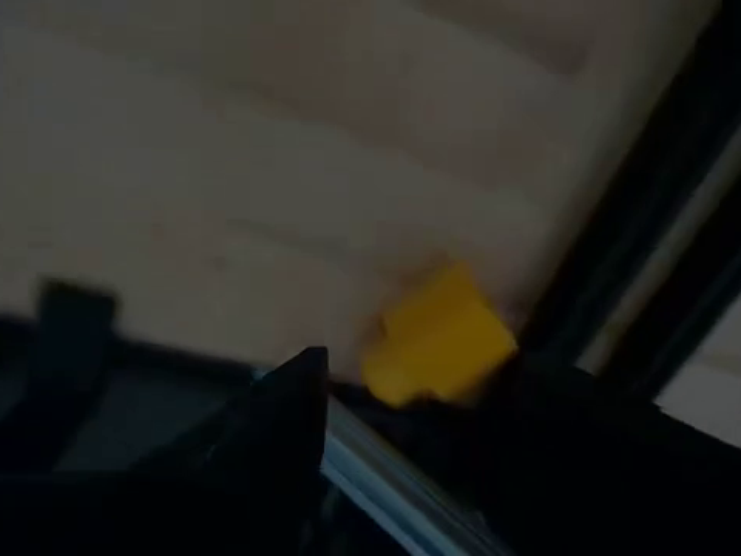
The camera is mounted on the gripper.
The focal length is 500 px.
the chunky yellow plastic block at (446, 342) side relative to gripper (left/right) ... right
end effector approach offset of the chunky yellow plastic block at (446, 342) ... 2.9 inches
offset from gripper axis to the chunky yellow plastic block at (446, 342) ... 0.6 inches right, 1.3 inches down
